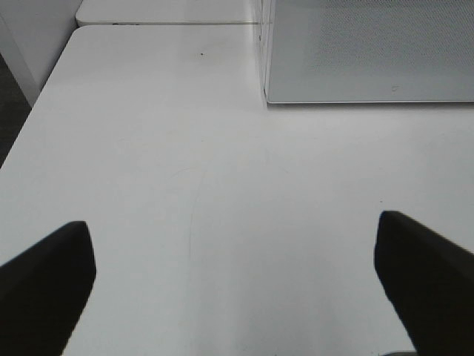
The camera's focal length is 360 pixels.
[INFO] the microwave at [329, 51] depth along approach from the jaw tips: 38.1 cm.
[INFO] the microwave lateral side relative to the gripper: Right.
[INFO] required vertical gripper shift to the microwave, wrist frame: Up: 3.8 cm.
